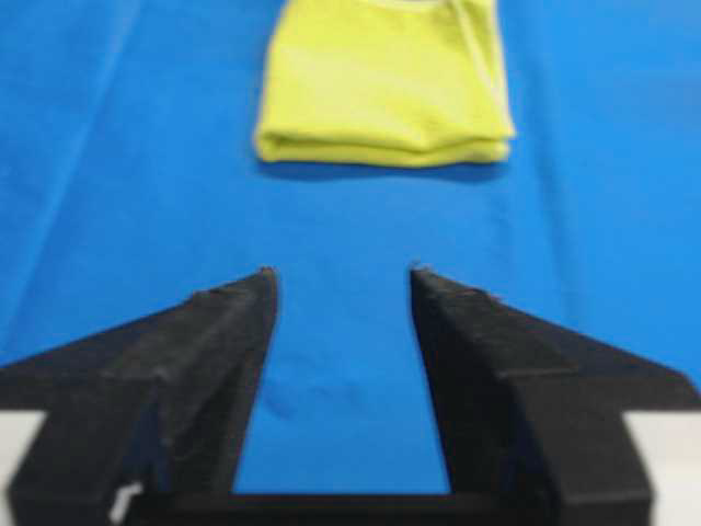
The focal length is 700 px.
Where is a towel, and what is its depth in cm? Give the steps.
Position in the image: (388, 82)
Edge pixels: (265, 83), (505, 83)
Apparent span = 505 - 265 = 240 px
Real span ~ 14.7 cm
Distance from the camera = focal length * real span / apparent span = 700 * 14.7 / 240 = 42.9 cm
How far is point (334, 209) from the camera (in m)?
0.394
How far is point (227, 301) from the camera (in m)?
0.129
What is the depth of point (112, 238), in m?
0.381
